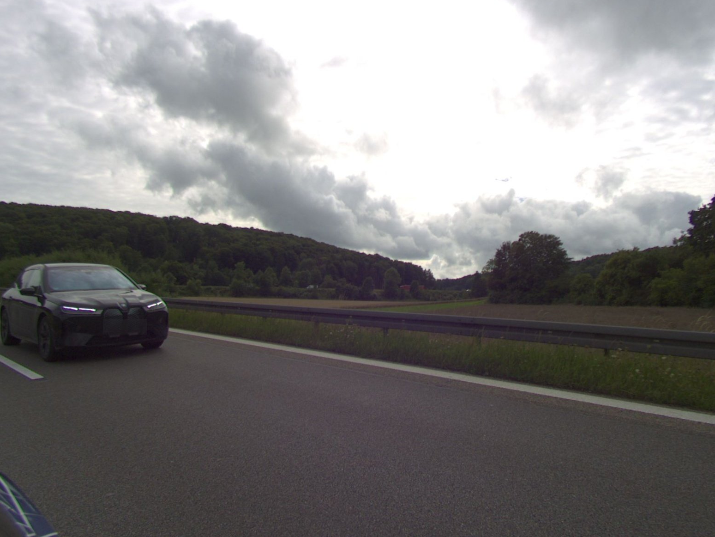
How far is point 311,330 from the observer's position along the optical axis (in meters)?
9.96

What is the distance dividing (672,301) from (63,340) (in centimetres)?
6534

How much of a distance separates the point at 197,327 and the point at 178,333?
0.64 metres

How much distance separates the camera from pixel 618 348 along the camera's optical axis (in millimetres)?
5908

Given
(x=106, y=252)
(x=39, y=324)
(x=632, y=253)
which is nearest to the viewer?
(x=39, y=324)

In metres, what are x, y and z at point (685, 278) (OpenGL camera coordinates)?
(42.53, -1.32, -58.03)

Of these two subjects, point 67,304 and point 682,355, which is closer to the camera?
point 682,355

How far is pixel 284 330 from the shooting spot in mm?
10107

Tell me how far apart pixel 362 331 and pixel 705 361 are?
5645 mm

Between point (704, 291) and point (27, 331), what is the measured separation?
209ft

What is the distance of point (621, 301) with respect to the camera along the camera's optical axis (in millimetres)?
65396

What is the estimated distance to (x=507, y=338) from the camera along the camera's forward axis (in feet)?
22.0

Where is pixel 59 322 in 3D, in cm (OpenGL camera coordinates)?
(-621, -109, -990)

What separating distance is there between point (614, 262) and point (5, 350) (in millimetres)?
84984

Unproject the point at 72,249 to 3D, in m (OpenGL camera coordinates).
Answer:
(-16.99, 1.12, -28.20)

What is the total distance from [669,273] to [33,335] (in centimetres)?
6867

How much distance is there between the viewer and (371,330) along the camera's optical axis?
899 centimetres

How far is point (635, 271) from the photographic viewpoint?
64002 millimetres

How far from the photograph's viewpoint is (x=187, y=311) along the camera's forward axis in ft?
43.4

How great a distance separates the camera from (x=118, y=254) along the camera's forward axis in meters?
30.3

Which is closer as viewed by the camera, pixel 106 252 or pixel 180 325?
pixel 180 325

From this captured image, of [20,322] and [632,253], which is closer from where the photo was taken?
[20,322]

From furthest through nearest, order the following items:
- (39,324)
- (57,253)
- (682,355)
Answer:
(57,253), (39,324), (682,355)
